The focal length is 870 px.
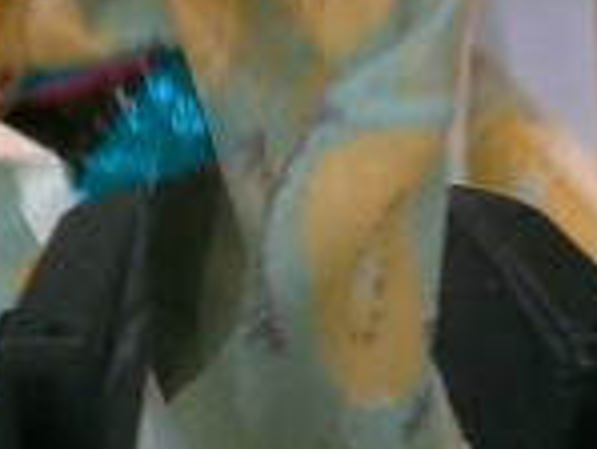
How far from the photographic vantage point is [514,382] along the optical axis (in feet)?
0.275

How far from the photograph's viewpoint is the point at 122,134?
19.6cm

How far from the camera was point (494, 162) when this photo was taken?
0.227 meters

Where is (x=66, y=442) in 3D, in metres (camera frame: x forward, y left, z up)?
(0.072, 0.020, -0.018)

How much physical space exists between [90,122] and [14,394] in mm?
134

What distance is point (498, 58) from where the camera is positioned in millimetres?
264

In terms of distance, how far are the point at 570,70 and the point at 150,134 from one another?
0.436 feet

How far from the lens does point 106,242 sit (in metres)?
0.091

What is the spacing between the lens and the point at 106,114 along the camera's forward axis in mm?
195

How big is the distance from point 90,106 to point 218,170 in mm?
33

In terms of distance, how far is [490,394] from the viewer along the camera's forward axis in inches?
3.52

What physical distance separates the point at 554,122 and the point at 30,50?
0.146m

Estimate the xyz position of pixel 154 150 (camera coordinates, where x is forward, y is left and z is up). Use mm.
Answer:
(198, 33, 17)

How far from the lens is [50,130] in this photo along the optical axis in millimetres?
192

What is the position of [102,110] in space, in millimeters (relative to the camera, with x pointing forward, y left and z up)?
(195, 45, 26)

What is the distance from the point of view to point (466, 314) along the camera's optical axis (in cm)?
9.5
